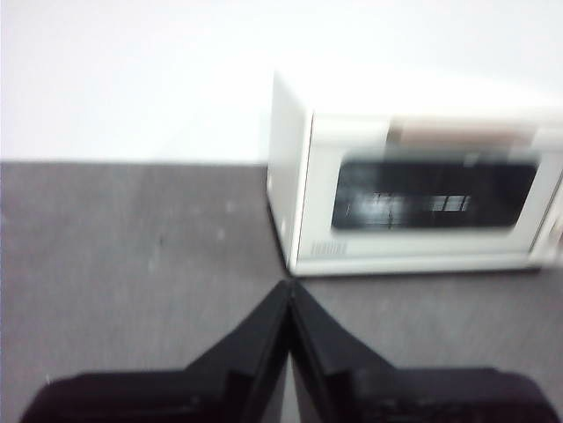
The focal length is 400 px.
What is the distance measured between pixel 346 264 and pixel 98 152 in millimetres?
505

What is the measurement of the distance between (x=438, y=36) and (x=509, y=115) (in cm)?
38.4

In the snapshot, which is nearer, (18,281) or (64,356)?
(64,356)

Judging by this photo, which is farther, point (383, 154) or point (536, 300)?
point (536, 300)

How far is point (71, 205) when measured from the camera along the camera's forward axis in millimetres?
579

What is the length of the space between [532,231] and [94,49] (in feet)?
2.205

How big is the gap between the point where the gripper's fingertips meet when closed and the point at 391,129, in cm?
28.7

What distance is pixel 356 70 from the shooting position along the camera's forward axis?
715mm

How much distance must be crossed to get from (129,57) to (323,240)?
0.459m

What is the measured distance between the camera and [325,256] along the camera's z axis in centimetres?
43.9

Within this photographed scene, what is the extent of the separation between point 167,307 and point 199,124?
1.311 ft

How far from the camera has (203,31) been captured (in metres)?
0.644

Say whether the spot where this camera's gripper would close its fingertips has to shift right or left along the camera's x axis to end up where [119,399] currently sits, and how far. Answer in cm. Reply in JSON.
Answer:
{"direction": "left", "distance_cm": 2.3}

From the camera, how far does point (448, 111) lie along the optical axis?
37.8 cm

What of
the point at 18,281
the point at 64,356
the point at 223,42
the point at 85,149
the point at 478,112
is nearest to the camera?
the point at 64,356

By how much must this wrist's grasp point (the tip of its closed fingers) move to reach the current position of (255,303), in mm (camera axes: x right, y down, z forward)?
(-36, 68, 303)

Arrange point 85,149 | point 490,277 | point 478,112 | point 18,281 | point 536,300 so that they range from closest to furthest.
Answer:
point 478,112
point 18,281
point 536,300
point 490,277
point 85,149

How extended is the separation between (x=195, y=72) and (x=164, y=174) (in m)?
0.182

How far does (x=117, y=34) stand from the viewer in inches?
24.71

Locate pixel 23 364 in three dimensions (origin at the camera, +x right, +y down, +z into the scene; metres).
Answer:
(-0.221, 0.127, 0.334)

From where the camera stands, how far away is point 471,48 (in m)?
0.726

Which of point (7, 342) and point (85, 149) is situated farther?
point (85, 149)

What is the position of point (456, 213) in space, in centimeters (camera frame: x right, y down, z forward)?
(18.6, 0.2, 44.1)

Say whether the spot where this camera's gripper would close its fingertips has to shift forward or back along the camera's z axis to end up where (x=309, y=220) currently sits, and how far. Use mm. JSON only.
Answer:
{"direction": "forward", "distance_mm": 288}

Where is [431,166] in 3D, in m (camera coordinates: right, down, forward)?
(0.144, -0.046, 0.403)

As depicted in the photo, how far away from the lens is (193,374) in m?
0.057

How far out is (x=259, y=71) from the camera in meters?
0.688
